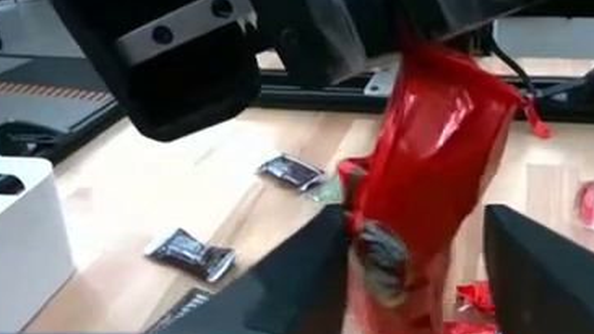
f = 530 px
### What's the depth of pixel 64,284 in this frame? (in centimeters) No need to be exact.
It's roughly 39 centimeters from the lens.

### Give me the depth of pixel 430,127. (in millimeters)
Close to 85 millimeters.

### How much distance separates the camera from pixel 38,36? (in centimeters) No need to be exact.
That's 423 centimeters.

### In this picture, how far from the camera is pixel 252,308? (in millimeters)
The camera is 66 millimeters from pixel 252,308.

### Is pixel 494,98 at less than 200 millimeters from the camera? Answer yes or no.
yes

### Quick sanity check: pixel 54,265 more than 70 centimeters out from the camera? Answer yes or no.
no

